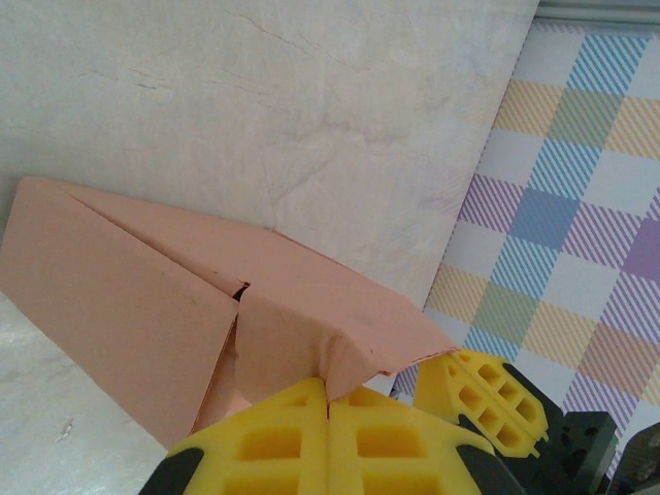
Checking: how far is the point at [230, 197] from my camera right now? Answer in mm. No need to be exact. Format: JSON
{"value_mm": 231}
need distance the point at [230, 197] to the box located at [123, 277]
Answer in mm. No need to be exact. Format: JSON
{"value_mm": 121}
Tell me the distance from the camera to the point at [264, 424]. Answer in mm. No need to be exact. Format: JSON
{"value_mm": 70}
